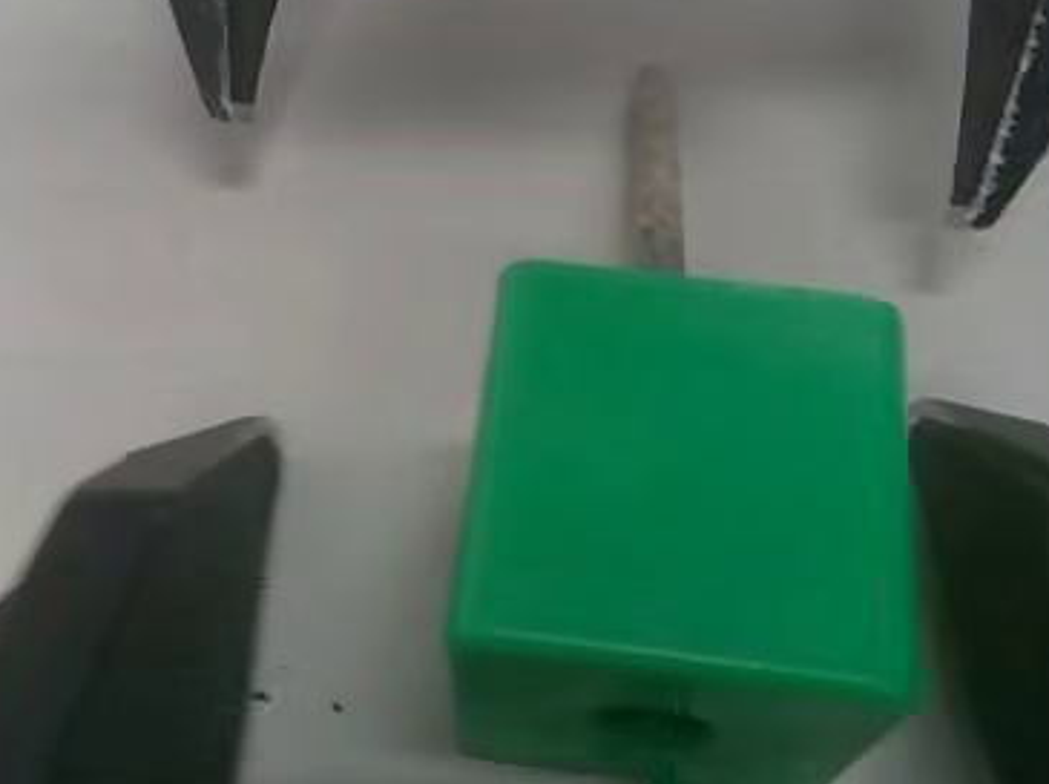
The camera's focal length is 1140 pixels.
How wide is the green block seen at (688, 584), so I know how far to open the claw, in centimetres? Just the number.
2.8
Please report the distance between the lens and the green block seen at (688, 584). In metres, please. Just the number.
0.070
